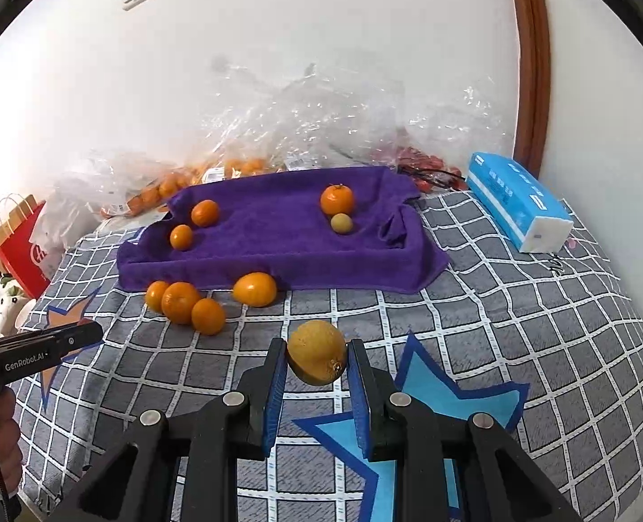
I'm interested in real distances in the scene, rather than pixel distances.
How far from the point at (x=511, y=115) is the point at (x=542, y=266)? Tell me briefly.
Estimated: 0.420m.
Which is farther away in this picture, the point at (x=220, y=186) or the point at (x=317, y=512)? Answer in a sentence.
I'd go with the point at (x=220, y=186).
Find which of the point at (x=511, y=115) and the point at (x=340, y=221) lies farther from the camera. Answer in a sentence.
It would be the point at (x=511, y=115).
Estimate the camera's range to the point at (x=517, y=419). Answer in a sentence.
The point at (x=517, y=419) sits about 0.132m away.
